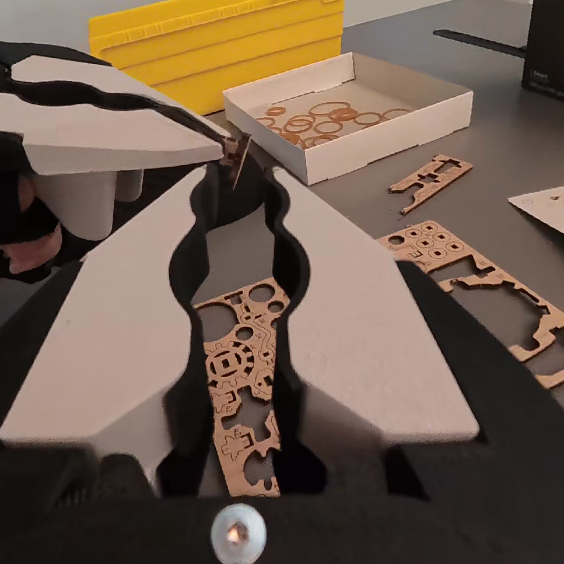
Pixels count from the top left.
The punched wooden sheet at (231, 363) is how far from the camera? Answer: 9.9 inches
Determine whether point (419, 36) is positioned at a distance of less than 60 inches from the camera. True or false? Answer: true
Checking: how far is point (18, 377) from my camera right now? Answer: 2.8 inches
At what distance from the camera does point (314, 117) appear? Answer: 18.7 inches
Find the distance between point (178, 78) and the camera. Answer: 18.7 inches
